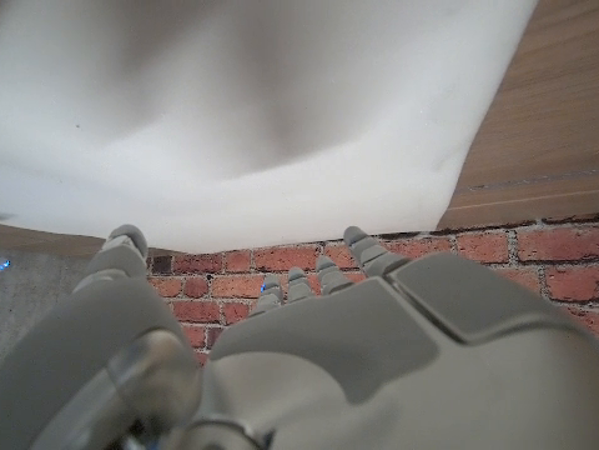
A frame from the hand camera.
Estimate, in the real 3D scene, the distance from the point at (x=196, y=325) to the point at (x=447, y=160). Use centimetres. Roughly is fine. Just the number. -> 76
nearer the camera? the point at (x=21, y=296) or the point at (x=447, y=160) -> point at (x=447, y=160)
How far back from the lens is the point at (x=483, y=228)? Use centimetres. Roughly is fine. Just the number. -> 67
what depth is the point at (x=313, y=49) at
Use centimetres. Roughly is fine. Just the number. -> 16
